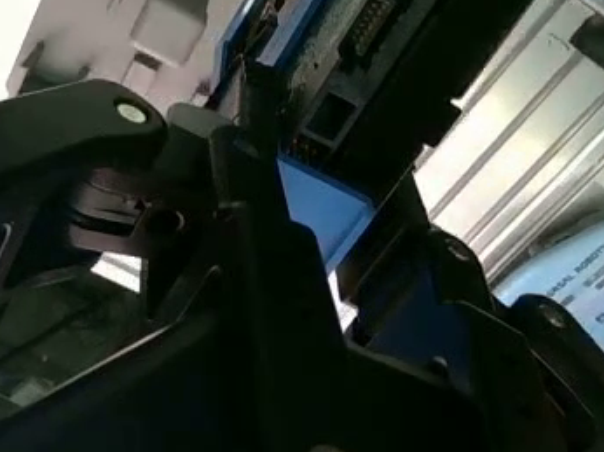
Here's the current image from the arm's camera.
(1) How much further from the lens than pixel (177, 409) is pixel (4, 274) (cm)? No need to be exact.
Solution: 2 centimetres.
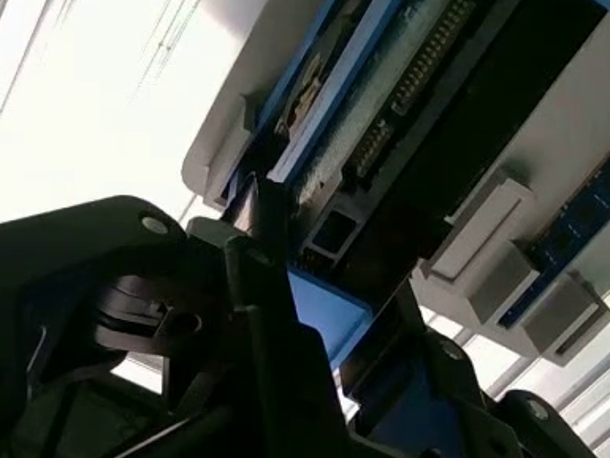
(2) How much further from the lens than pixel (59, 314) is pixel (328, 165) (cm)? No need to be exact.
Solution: 5 centimetres.
